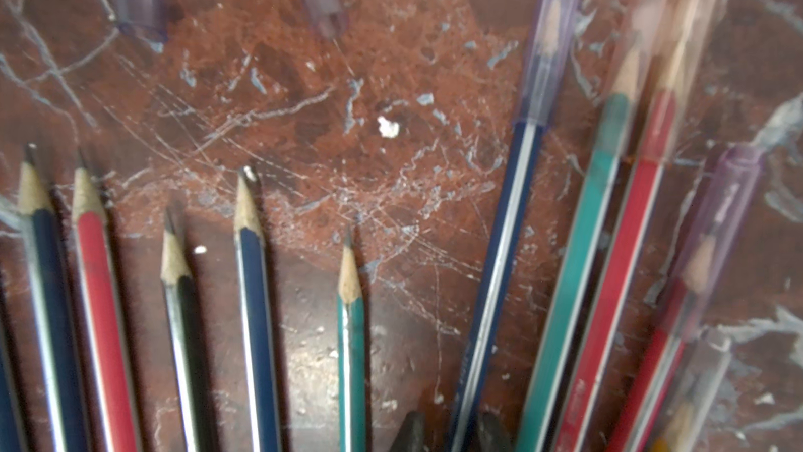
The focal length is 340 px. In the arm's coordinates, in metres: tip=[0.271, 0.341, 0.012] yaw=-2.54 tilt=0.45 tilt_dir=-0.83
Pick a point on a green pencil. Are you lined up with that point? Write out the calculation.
Green pencil: at (349, 284)
Going straight down, the gripper lands at: (449, 427)
Offset right in the image ≈ -0.027 m
Offset up in the image ≈ 0.038 m
Image right, in the arm's axes = (cos(yaw), sin(yaw)) = (cos(-2.54), sin(-2.54)) = (-0.824, -0.566)
Image up, in the arm's axes = (-sin(yaw), cos(yaw)) = (0.566, -0.824)
Move = offset right * image right + offset up * image up = -0.027 * (-0.824, -0.566) + 0.038 * (0.566, -0.824) = (0.044, -0.016) m
Goal = tip + move = (0.271, 0.341) + (0.044, -0.016) = (0.315, 0.325) m
Length of the move = sqrt(0.044^2 + (-0.016)^2) = 0.047 m
Lined up (within 0.02 m)? 0.047 >= 0.02, so no
